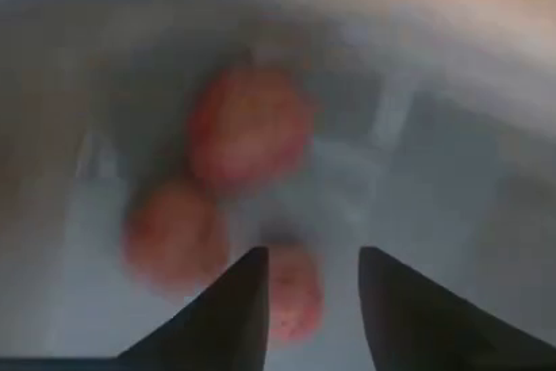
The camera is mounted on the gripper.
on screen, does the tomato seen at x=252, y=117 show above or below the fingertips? above
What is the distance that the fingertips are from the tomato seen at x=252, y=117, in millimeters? 39
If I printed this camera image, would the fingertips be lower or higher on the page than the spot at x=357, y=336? higher
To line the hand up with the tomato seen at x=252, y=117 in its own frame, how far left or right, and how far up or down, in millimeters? left by 17 / up by 33
